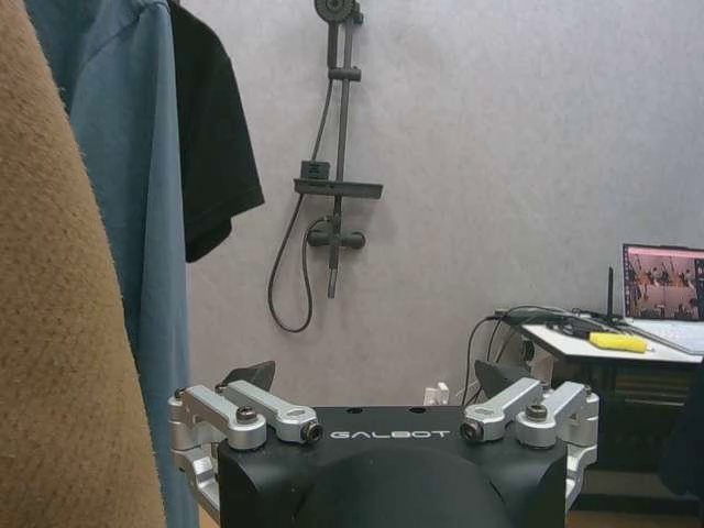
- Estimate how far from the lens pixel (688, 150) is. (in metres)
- 1.444 metres
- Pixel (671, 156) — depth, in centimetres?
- 144.6 centimetres
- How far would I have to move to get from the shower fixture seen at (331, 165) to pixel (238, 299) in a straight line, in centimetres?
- 55.5 centimetres
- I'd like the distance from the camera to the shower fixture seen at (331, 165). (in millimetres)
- 1432 millimetres
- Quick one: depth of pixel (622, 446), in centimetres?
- 121.4 centimetres
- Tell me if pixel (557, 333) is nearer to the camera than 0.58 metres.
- No
